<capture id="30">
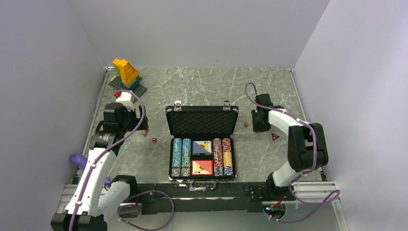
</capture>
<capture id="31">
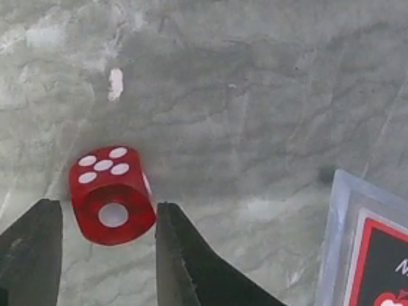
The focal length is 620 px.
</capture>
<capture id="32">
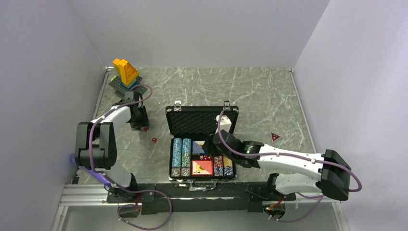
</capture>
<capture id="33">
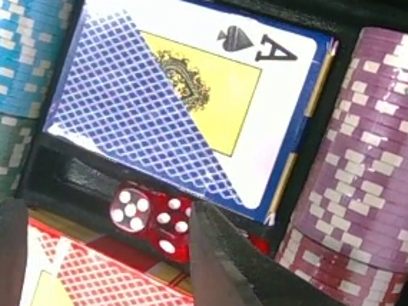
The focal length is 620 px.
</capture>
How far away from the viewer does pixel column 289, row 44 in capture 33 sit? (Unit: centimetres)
Roughly 20.7 centimetres.
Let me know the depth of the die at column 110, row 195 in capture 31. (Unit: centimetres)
Approximately 14.2 centimetres.
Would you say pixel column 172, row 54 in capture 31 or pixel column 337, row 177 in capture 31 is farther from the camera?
Pixel column 337, row 177 in capture 31 lies farther out.
